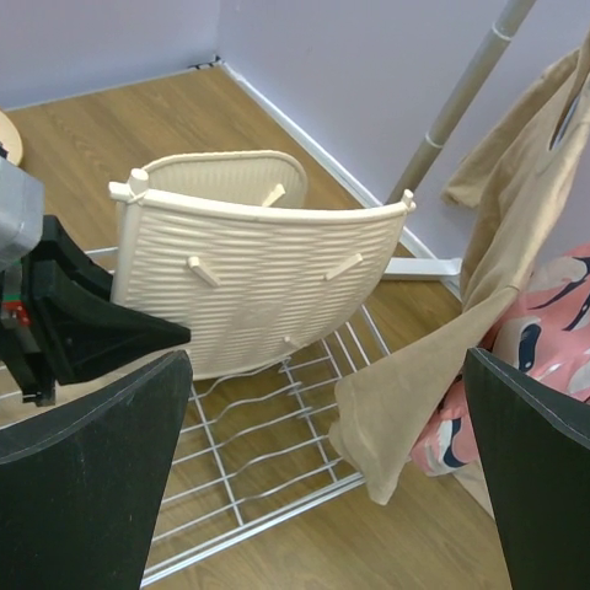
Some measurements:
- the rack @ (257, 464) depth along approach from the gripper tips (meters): 0.120
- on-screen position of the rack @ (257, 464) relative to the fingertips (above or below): below
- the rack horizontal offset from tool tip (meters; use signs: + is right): -0.087
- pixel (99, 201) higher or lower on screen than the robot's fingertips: higher
